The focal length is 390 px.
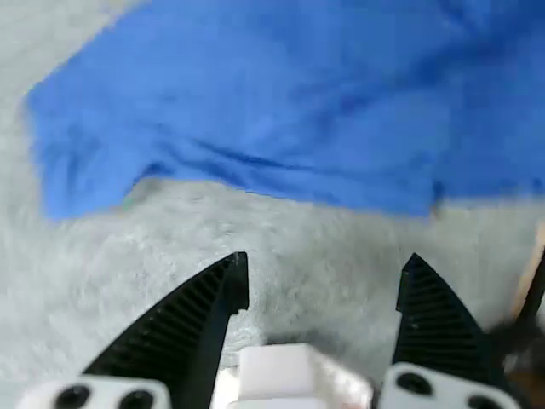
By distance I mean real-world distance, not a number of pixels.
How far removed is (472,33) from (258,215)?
0.156 metres

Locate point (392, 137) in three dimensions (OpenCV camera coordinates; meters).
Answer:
(0.075, -0.036, 0.226)

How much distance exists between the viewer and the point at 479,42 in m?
0.210

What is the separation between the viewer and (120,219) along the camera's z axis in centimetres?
24.6

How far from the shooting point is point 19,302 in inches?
10.47

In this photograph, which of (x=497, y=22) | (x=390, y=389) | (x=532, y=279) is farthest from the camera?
(x=532, y=279)

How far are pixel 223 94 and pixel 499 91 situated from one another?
0.508 feet

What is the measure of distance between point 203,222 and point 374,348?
0.465 feet

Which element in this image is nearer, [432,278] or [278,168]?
[432,278]

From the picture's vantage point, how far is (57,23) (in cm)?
21.9

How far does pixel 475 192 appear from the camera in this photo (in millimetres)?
231

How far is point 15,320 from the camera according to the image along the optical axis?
0.270 m

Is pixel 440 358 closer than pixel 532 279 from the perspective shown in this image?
Yes

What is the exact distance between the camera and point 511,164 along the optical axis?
22.6cm

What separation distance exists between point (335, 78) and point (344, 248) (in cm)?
10.2

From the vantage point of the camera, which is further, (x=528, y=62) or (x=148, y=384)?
(x=528, y=62)

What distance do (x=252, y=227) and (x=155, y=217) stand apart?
0.062 meters

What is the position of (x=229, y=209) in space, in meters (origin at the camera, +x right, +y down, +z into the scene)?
(-0.021, 0.006, 0.241)

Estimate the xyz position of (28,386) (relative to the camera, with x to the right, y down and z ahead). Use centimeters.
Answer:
(-17.3, 13.8, 28.5)

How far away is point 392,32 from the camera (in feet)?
0.696

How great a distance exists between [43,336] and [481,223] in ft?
0.983

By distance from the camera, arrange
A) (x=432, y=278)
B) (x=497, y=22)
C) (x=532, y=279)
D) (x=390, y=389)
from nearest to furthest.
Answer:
(x=390, y=389), (x=432, y=278), (x=497, y=22), (x=532, y=279)

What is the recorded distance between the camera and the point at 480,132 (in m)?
0.223
